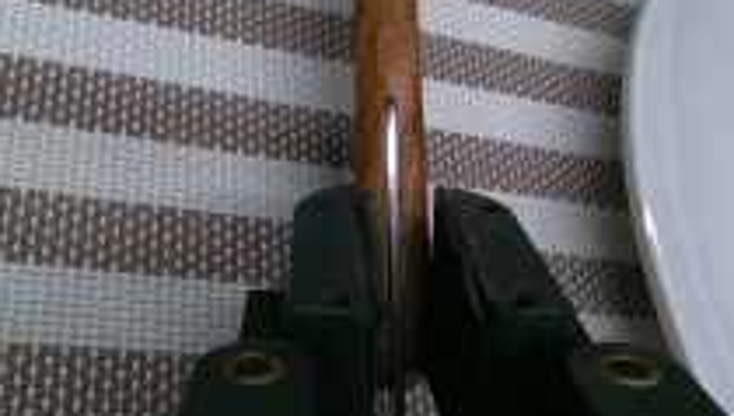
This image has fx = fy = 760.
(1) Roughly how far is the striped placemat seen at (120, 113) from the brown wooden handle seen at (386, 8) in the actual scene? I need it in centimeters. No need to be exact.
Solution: about 5 cm
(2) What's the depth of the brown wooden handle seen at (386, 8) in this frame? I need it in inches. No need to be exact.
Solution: about 4 in
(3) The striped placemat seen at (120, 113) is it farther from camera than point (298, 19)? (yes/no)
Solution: no
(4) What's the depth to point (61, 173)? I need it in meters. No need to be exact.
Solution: about 0.11 m
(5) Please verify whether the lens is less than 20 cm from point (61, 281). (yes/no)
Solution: yes
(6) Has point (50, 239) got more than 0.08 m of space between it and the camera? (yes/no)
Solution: yes
